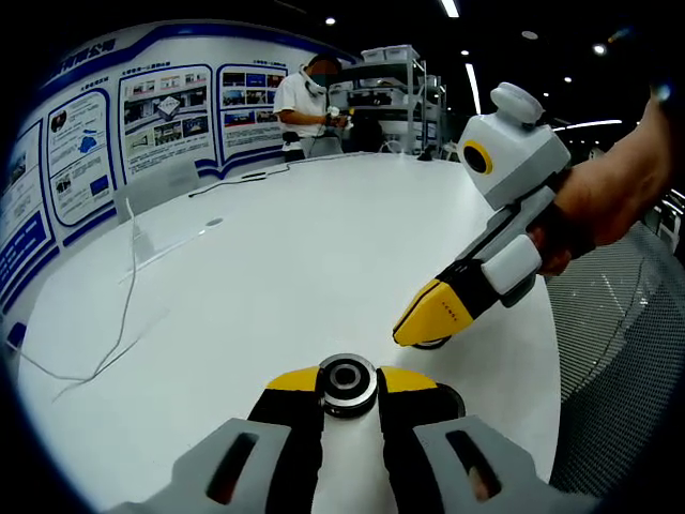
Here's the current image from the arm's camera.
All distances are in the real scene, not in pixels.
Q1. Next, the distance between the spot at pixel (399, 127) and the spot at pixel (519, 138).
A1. About 3.038 meters.

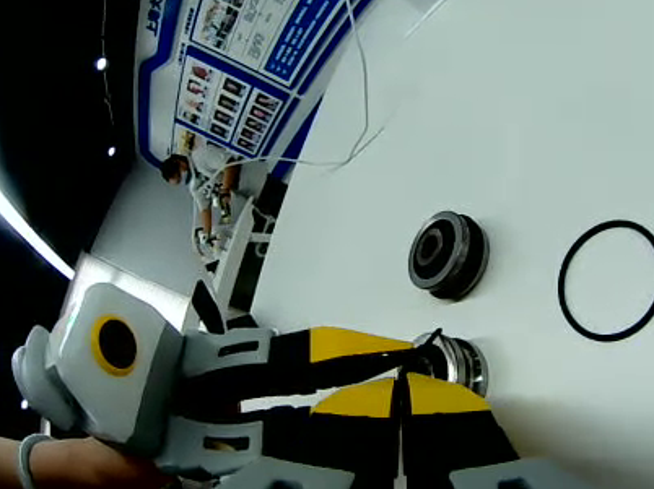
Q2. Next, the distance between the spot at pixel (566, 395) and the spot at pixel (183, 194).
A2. About 4.868 meters.

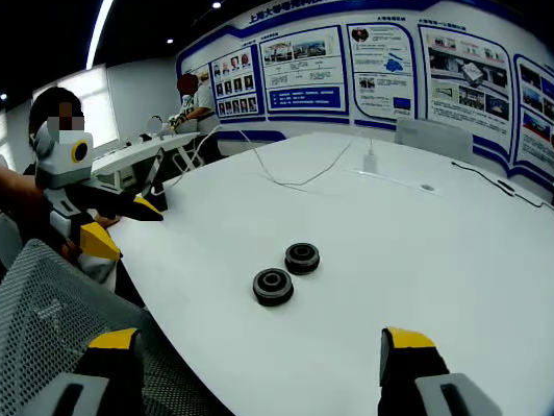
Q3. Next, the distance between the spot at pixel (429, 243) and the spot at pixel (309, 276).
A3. About 0.210 meters.

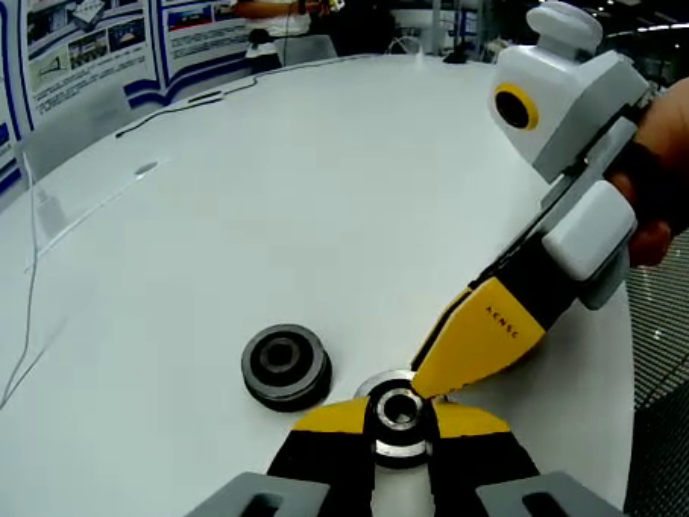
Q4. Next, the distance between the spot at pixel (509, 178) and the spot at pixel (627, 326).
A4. About 0.203 meters.

